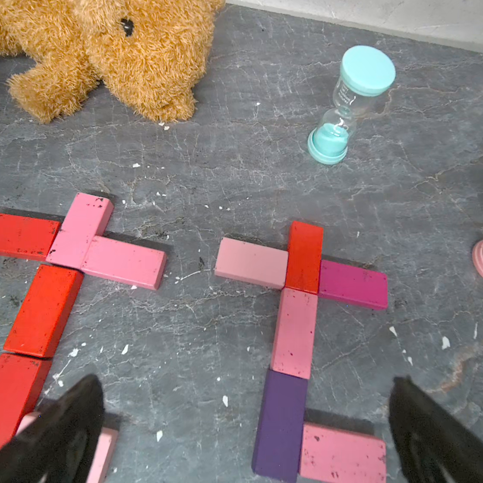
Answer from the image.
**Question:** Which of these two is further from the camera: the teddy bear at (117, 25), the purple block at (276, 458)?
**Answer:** teddy bear

